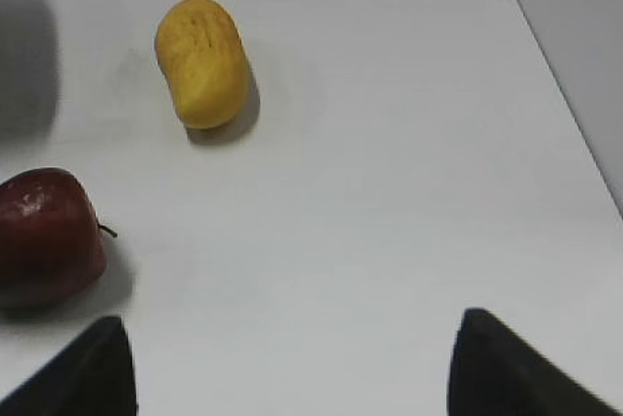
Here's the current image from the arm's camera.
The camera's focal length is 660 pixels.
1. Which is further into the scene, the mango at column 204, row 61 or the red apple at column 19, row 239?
mango
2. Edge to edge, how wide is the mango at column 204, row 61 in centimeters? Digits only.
5.9
